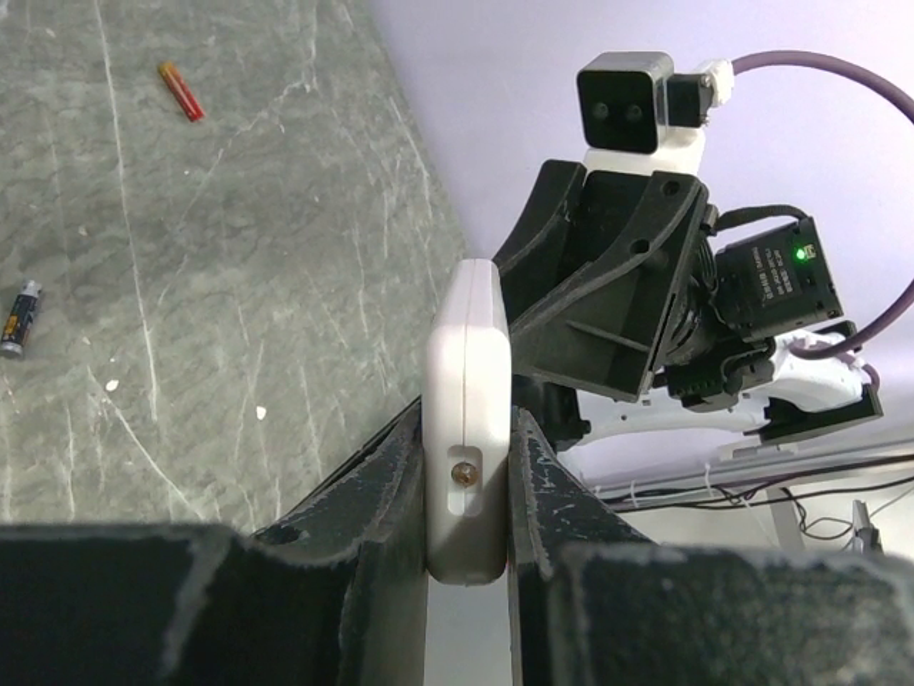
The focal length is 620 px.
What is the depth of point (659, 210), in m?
0.26
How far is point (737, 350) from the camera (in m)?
0.38
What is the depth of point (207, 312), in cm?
42.8
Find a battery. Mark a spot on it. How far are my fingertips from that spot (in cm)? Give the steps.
Where the fingertips would meet: pixel (475, 419), depth: about 14.9 cm
Battery: pixel (16, 329), depth: about 31.4 cm
Ahead = object depth - fingertip depth = 31.4 - 14.9 = 16.5 cm
Right of the fingertips: about -24.4 cm
Down from the fingertips: about -2.6 cm
Straight-line distance = sqrt(ahead^2 + right^2 + down^2) = sqrt(16.5^2 + (-24.4)^2 + (-2.6)^2) = 29.6 cm
